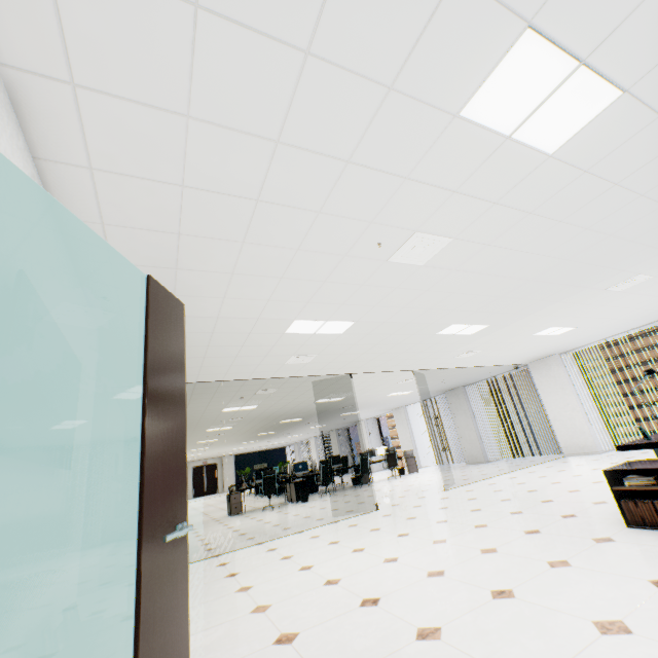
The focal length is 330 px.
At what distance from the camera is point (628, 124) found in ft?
7.71

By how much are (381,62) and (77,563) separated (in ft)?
14.9

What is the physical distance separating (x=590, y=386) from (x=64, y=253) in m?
13.1

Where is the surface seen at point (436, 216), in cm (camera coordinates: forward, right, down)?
(294, 96, -101)

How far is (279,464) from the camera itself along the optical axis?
31.4 metres

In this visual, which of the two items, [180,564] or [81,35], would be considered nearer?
[180,564]

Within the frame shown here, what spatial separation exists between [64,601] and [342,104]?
4118 mm

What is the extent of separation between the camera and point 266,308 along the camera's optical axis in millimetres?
4059

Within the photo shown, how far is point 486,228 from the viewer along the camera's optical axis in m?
3.26

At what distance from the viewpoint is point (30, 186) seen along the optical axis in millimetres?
1819

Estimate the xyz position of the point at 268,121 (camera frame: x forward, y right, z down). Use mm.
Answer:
(1880, -344, -1184)

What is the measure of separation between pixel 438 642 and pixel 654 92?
3.79 meters

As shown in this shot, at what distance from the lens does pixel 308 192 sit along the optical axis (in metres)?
2.43

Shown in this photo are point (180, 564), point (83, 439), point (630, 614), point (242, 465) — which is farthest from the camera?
point (242, 465)

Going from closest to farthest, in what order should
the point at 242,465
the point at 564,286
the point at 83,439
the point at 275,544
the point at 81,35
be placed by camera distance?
the point at 81,35, the point at 83,439, the point at 564,286, the point at 275,544, the point at 242,465

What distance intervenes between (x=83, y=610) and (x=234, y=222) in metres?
4.98

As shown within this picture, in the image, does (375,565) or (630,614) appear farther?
(375,565)

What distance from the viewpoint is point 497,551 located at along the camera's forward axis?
3.41 m

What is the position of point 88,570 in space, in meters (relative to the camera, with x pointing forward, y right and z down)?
(4.75, -3.47, 3.48)

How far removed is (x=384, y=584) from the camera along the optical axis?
311 centimetres

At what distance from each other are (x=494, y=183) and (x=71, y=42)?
2.75 meters

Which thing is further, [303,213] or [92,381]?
[92,381]

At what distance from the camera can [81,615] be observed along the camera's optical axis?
381 cm
